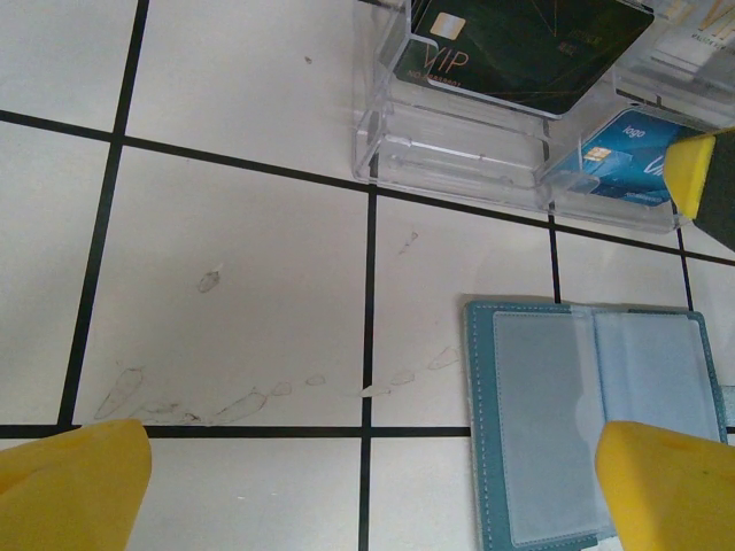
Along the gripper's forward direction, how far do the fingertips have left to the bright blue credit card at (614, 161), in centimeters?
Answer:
15.0 centimeters
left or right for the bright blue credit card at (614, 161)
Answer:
right
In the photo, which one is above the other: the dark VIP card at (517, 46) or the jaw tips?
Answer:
the dark VIP card at (517, 46)
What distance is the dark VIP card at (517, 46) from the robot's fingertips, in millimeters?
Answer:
157 millimeters
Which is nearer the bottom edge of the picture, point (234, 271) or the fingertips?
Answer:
the fingertips
